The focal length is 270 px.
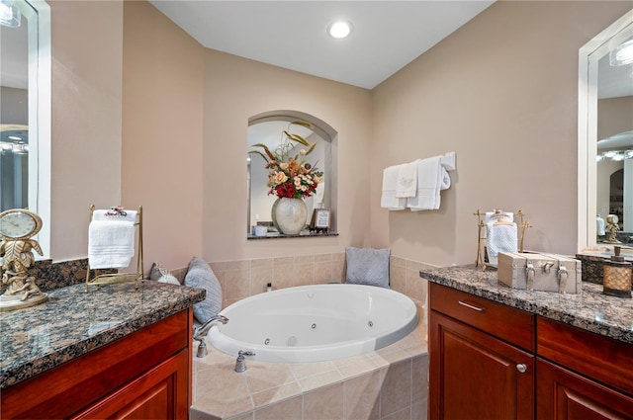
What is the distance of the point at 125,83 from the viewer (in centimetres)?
160

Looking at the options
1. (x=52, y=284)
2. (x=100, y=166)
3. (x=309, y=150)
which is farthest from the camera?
(x=309, y=150)

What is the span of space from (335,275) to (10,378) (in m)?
2.35

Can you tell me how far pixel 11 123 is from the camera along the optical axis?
1.00m

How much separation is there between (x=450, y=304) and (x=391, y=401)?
0.59 meters

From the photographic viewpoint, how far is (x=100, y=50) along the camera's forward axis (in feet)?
3.99

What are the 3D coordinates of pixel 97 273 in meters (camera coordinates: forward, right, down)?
(1.09, -0.90, 0.26)

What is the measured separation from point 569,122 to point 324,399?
179cm

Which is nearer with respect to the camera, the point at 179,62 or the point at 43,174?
the point at 43,174

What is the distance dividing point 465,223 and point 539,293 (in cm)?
92

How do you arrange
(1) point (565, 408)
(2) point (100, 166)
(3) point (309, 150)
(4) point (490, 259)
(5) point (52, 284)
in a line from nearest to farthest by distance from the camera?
(1) point (565, 408), (5) point (52, 284), (2) point (100, 166), (4) point (490, 259), (3) point (309, 150)

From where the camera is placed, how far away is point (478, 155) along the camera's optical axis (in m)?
1.81

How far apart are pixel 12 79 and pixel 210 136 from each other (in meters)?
1.23

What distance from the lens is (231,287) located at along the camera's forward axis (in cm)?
225

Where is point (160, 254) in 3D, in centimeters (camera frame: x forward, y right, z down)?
(180, -105, 30)

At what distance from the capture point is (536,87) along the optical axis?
1.49m

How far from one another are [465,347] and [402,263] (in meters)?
1.29

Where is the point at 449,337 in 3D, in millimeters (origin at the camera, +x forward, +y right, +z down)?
(1244, 620, 595)

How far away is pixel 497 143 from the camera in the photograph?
1.69 m

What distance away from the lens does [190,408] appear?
1.00 m

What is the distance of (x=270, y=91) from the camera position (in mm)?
2451

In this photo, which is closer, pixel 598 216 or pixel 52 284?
pixel 52 284

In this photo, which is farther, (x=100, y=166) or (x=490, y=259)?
(x=490, y=259)
